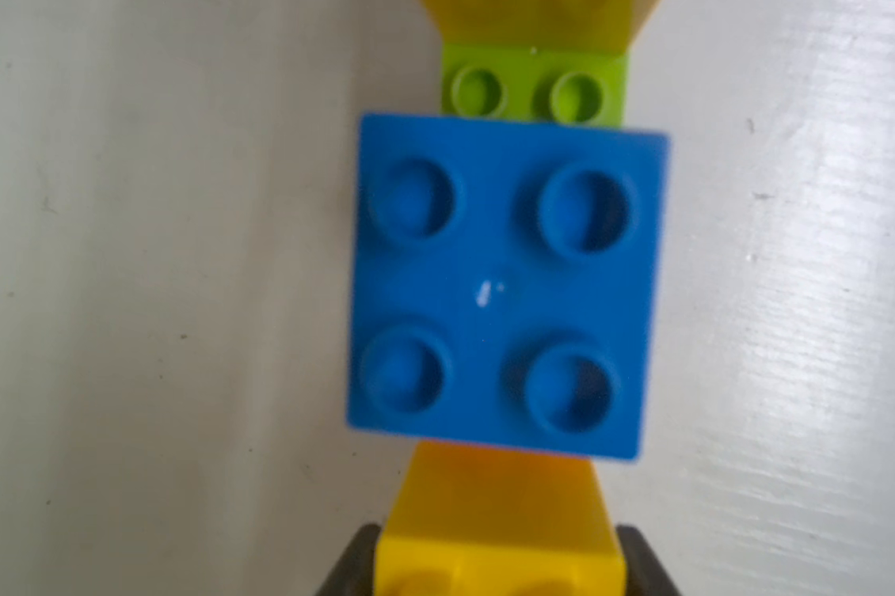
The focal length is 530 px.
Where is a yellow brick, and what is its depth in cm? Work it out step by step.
Position in the image: (499, 559)
Endpoints: (376, 553), (625, 576)
Apparent span = √((625 − 376)² + (576 − 553)²) = 250 px
Real span ≈ 3.3 cm
Depth = focal length × real span ÷ apparent span = 530 × 3.3 ÷ 250 = 7.0 cm
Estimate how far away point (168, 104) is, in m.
0.16
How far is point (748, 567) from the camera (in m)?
0.15
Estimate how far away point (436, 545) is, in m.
0.07
